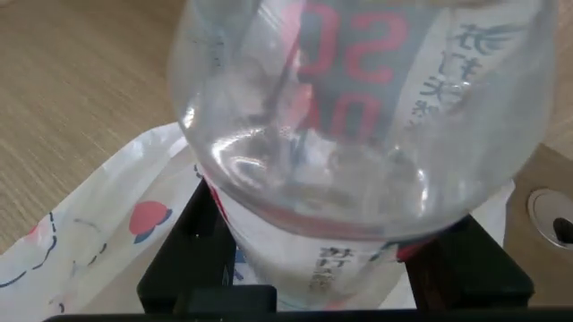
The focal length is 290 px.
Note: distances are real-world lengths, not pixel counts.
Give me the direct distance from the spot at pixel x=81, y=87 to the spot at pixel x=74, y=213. Approx. 16.1 cm.
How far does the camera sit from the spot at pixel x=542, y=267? Approx. 26.0 cm.
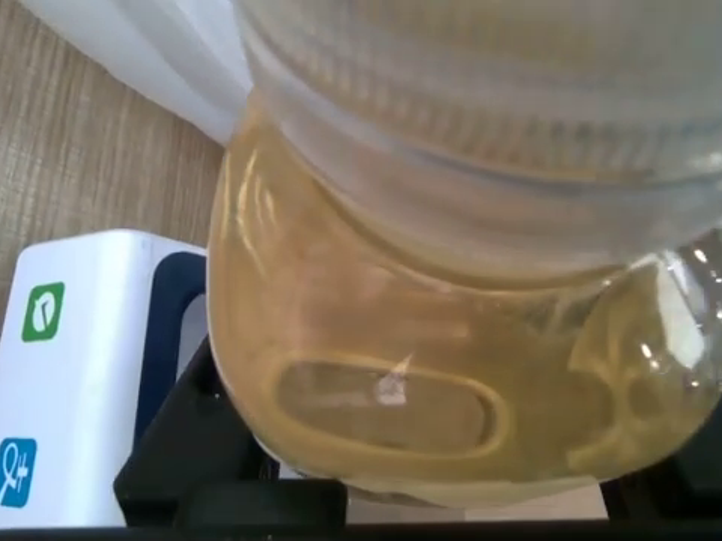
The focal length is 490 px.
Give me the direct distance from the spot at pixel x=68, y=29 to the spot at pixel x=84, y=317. Approx. 12.1 cm.
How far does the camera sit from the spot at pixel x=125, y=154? Approx. 22.2 cm.
